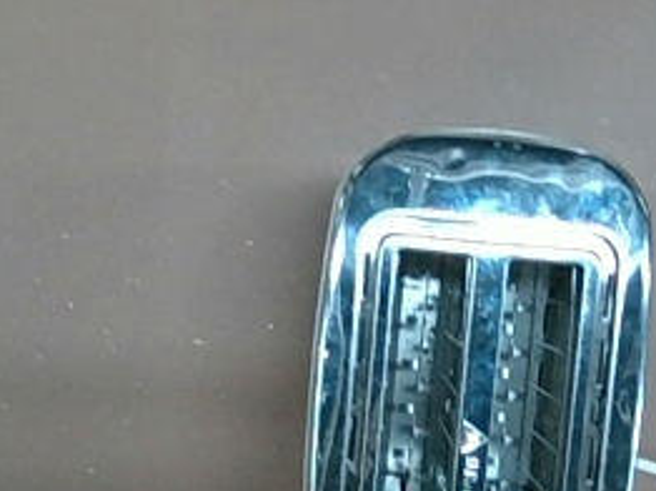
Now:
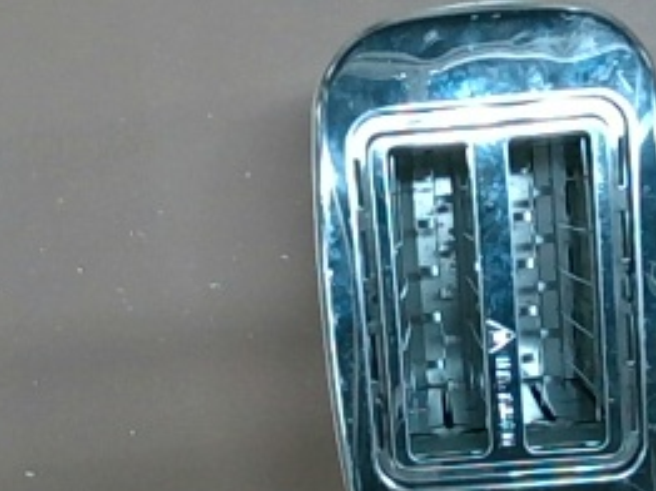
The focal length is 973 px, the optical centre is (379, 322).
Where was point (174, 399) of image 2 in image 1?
[139, 444]
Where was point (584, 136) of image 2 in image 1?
[577, 267]
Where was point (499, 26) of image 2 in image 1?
[518, 156]
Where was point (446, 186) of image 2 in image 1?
[435, 287]
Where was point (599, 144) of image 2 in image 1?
[591, 277]
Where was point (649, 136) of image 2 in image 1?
[636, 277]
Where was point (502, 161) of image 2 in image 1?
[501, 278]
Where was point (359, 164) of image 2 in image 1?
[369, 257]
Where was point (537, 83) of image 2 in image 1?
[543, 213]
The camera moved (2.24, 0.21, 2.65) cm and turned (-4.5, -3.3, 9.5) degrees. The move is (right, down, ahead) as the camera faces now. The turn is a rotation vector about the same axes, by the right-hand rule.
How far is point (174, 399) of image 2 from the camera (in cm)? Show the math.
Same point in image 1: (139, 444)
Lens distortion: small
Corrected for the turn = (139, 444) rotated by (4.5, 3.3, -9.5) degrees = (216, 399)
Shift in x = 216 - 174 = 42 px
Pixels from centre = 216 - 379 = -163 px
Depth = (focal length * move right - pixels from centre * move ahead) / shift = (973 * 2.24 - (-163) * 2.65) / 42 = (2179.52 - (-431.95)) / 42 = 2611.47 / 42 = 62.2 cm
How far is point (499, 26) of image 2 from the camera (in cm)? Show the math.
Same point in image 1: (518, 156)
Lens distortion: small
Corrected for the turn = (518, 156) rotated by (4.5, 3.3, -9.5) degrees = (542, 48)
Shift in x = 542 - 499 = 43 px
Pixels from centre = 542 - 379 = 163 px
Depth = (focal length * move right - pixels from centre * move ahead) / shift = (973 * 2.24 - 163 * 2.65) / 43 = (2179.52 - 431.95) / 43 = 1747.57 / 43 = 40.6 cm
